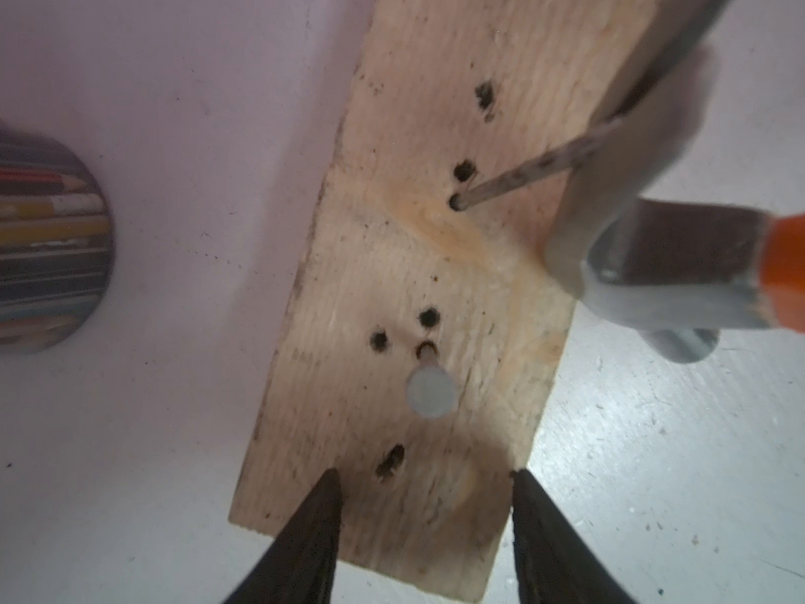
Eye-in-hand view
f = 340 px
how much the gripper must go left-right, up-down and front-back for touching the wooden board at pixel (397, 256)? (Unit: millimetres) Reply in plain English. You'd move 8 mm left, 54 mm up and 29 mm forward.
